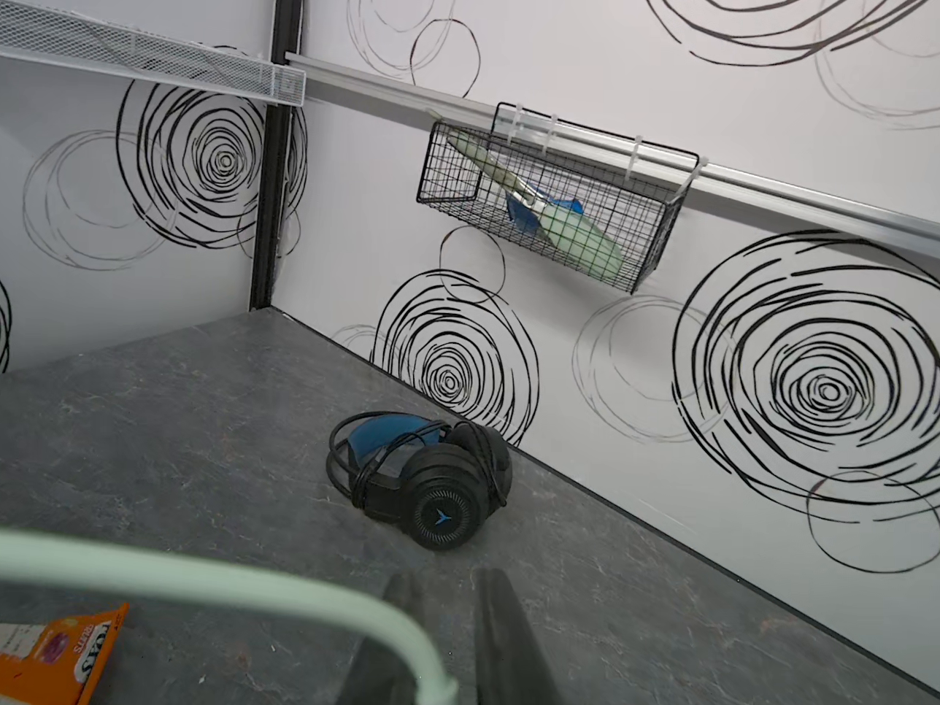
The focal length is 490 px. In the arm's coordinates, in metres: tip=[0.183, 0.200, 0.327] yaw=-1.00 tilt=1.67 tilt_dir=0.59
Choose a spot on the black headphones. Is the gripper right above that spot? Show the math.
Black headphones: pixel (450, 488)
Spot straight below the gripper: below the image
Error right in the image ≈ 0.061 m
Error up in the image ≈ 0.332 m
Image right, in the arm's axes = (cos(yaw), sin(yaw)) = (cos(-1.00), sin(-1.00)) = (0.540, -0.841)
Image up, in the arm's axes = (-sin(yaw), cos(yaw)) = (0.841, 0.540)
Move = error right × image right + error up × image up = 0.061 × (0.540, -0.841) + 0.332 × (0.841, 0.540) = (0.312, 0.128) m
New position = tip + move = (0.183, 0.200) + (0.312, 0.128) = (0.495, 0.328) m
Distance to move = √(0.312² + 0.128²) = 0.337 m
Lined up (within 0.02 m)? 0.337 ≥ 0.02, so no
